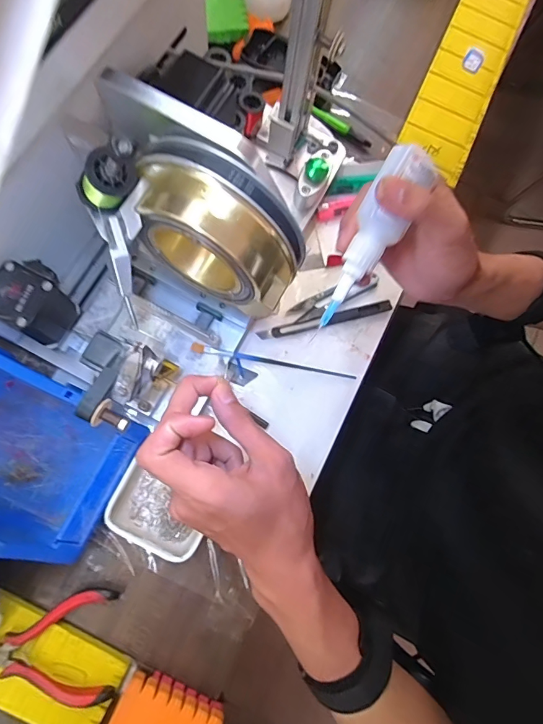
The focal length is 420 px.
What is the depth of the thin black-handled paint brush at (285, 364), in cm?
40.6
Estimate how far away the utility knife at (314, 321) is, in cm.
42.9
